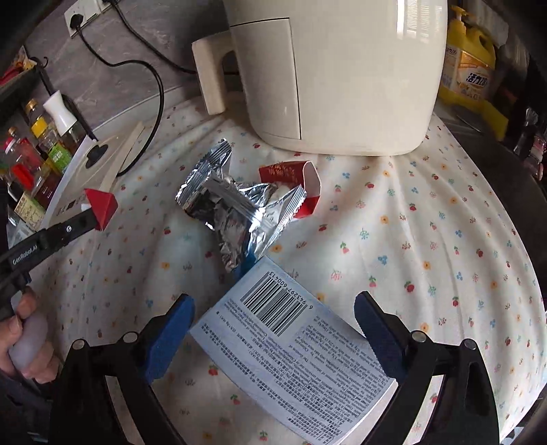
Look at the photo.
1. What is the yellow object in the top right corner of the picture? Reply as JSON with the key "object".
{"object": "bottle"}
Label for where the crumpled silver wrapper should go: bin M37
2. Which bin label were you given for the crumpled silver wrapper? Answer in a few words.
Bin M37
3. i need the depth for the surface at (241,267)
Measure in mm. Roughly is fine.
It's 130 millimetres away.
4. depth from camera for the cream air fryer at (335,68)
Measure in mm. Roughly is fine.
Approximately 110 millimetres.
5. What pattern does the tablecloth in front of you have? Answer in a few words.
Small colourful dots on white
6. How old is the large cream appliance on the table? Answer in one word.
Unknown
